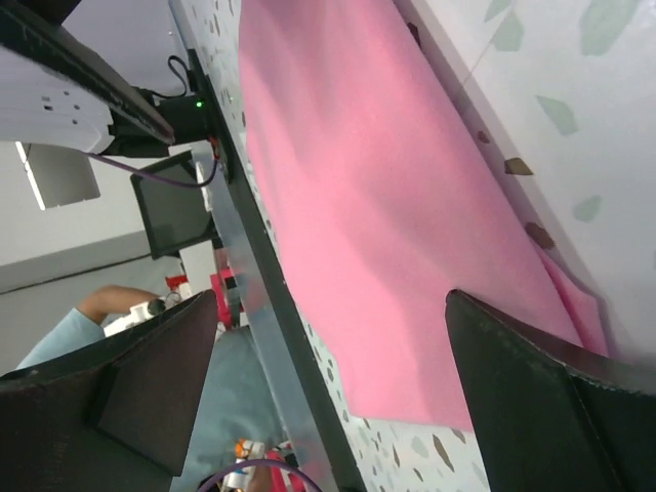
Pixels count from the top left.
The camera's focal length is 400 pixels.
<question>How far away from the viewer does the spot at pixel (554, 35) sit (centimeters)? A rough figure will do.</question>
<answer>9</answer>
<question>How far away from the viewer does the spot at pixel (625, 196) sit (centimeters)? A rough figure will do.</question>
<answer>9</answer>
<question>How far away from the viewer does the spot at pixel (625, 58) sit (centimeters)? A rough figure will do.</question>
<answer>8</answer>
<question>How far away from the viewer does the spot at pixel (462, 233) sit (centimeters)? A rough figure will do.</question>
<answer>13</answer>
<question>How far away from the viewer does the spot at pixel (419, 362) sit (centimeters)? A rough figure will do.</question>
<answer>18</answer>
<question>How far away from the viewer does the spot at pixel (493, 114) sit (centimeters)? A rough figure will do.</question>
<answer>11</answer>
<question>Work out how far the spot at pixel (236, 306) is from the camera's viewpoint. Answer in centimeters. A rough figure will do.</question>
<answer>111</answer>
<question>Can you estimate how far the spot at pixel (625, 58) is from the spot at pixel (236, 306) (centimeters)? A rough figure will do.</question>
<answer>110</answer>
